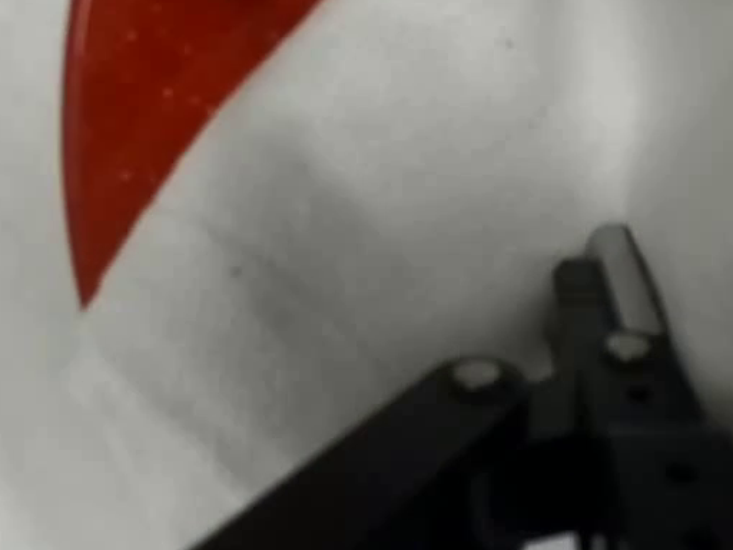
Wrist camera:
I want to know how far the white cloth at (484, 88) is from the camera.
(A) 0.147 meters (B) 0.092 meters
(A) 0.147 meters

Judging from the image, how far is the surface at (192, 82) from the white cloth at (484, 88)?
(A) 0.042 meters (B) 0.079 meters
(A) 0.042 meters

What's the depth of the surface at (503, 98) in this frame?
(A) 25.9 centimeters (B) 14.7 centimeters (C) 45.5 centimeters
(B) 14.7 centimeters

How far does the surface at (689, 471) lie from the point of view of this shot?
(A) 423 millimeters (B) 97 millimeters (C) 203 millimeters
(B) 97 millimeters

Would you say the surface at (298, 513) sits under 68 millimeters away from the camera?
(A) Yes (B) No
(B) No

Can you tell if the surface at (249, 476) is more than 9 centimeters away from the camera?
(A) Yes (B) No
(A) Yes

